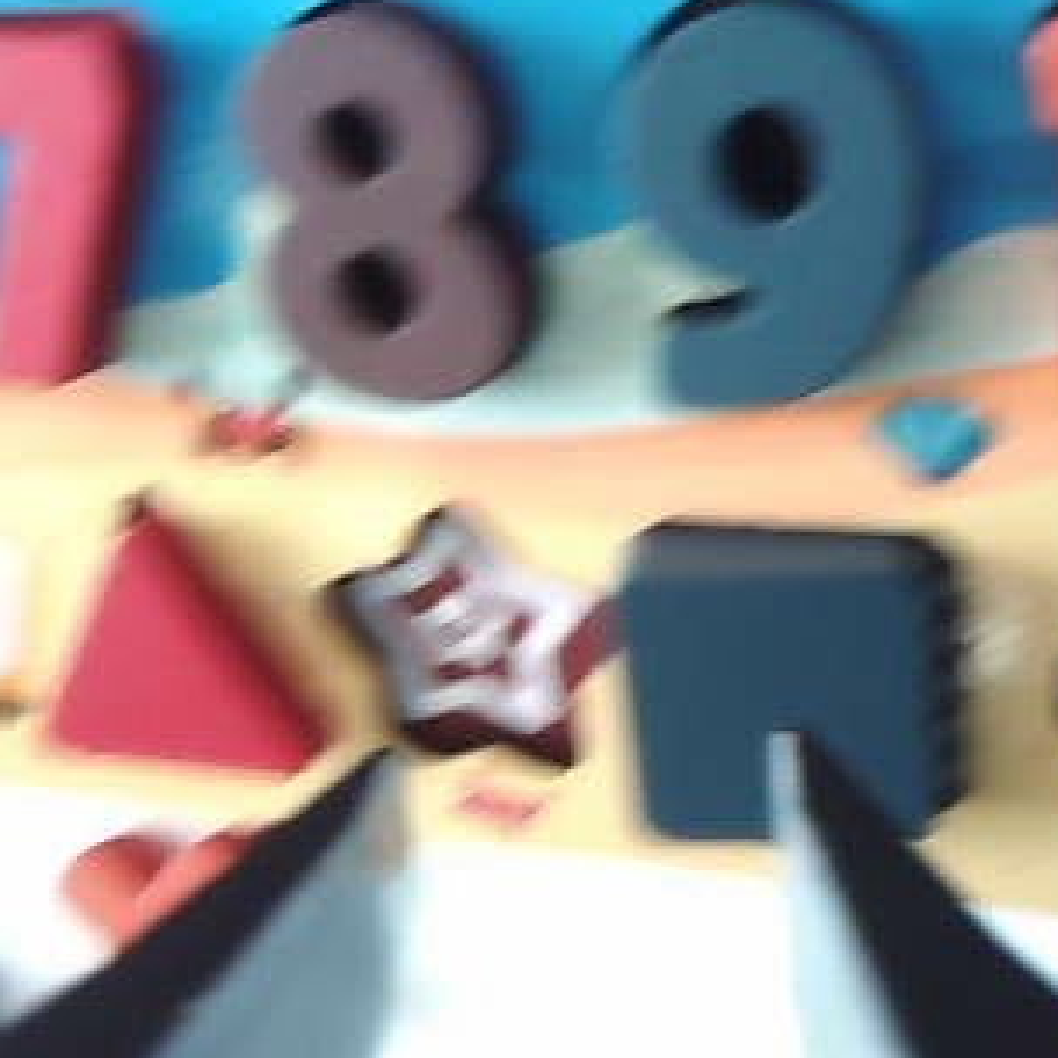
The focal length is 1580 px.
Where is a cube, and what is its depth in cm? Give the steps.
Position in the image: (788, 676)
Opposite edges: (628, 680), (965, 680)
Size in the image = 965 - 628 = 337 px
Real size ≈ 3.5 cm
Depth = focal length · real size / size in the image = 1580 · 3.5 / 337 = 16.4 cm
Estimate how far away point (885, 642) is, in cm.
15.8
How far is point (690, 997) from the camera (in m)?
0.194
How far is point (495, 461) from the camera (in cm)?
17.1
